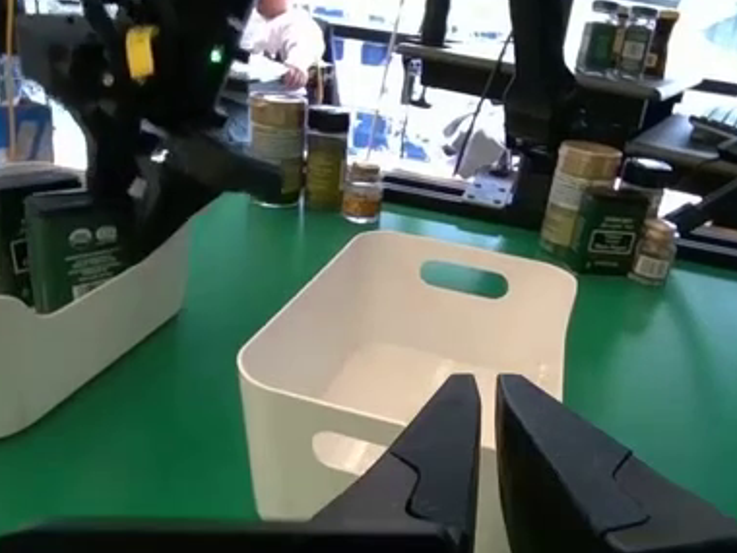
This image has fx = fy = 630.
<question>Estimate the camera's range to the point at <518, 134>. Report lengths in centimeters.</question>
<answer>68.0 cm.</answer>
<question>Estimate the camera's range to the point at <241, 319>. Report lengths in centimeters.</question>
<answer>45.8 cm.</answer>
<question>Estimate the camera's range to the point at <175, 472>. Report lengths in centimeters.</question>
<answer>31.3 cm.</answer>
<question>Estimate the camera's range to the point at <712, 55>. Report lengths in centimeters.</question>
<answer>283.1 cm.</answer>
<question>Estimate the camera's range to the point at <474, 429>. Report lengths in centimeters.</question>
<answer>8.0 cm.</answer>
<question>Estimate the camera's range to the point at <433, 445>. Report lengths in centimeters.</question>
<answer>7.5 cm.</answer>
